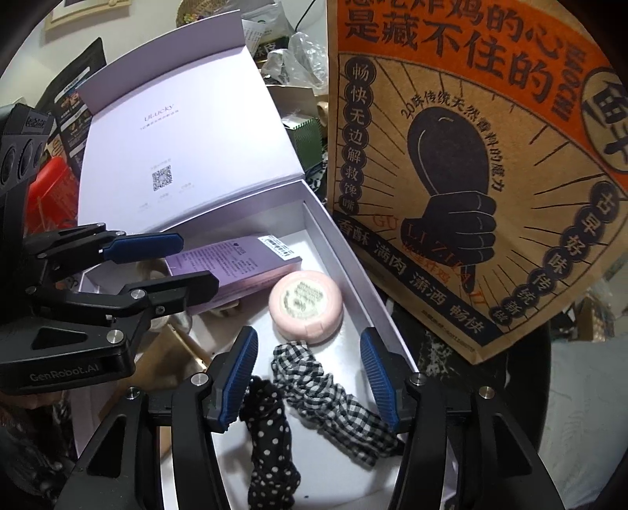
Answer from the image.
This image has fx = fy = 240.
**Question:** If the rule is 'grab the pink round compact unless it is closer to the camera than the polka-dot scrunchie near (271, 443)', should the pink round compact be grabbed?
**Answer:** Yes

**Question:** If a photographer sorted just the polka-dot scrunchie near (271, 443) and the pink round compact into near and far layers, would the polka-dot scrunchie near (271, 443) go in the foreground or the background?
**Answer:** The foreground

